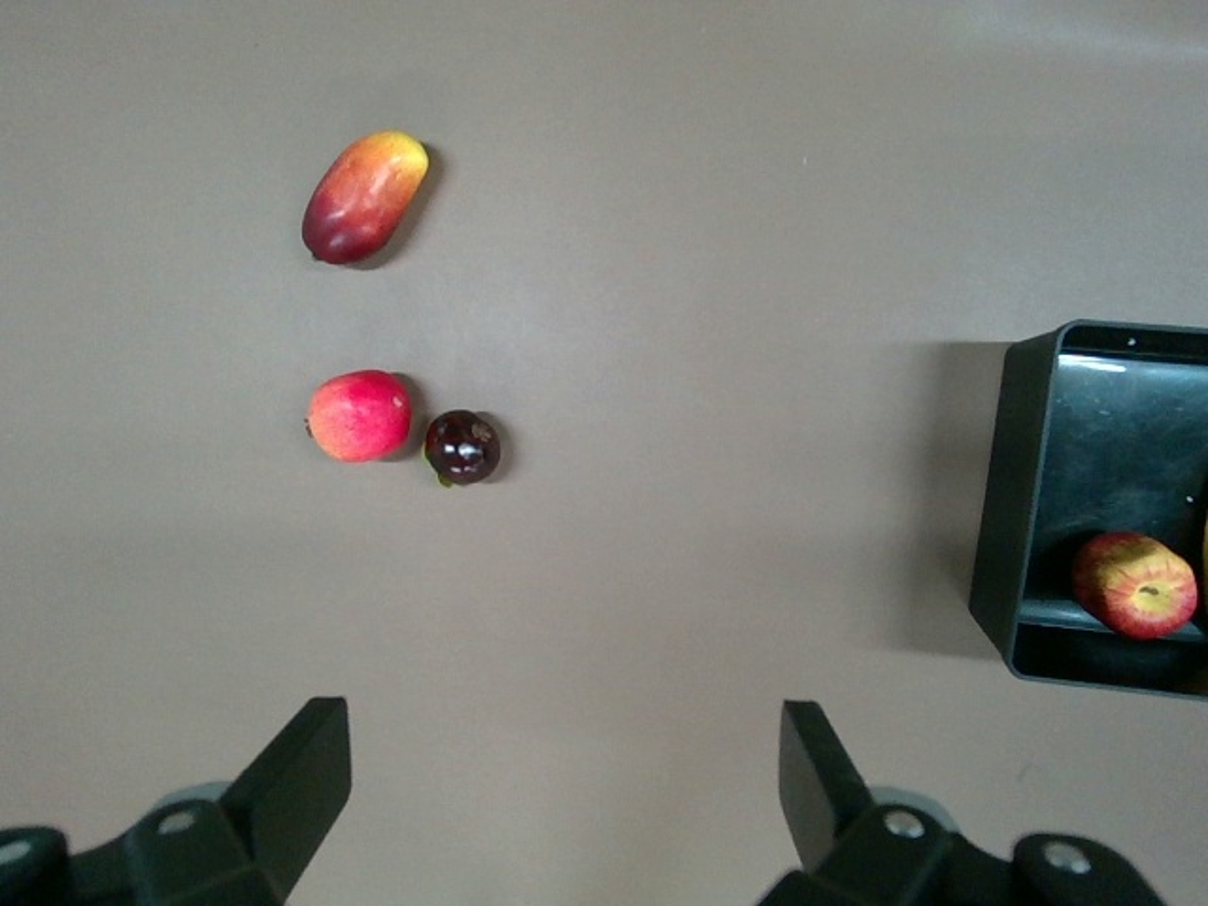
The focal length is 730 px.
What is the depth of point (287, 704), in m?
0.679
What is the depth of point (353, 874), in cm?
69.4
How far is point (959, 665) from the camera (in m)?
0.597
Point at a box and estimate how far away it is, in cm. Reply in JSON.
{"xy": [1101, 429], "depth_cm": 56.0}
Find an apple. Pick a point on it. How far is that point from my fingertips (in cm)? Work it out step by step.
Where the fingertips would meet: at (564, 737), depth ≈ 16.4 cm
Apple: at (1135, 584), depth ≈ 50.8 cm
Ahead = object depth − fingertip depth = 50.8 − 16.4 = 34.4 cm
Right of the fingertips ≈ 37.9 cm
Down from the fingertips ≈ 2.4 cm
Distance = √(ahead² + right² + down²) = √(34.4² + 37.9² + 2.4²) = 51.2 cm
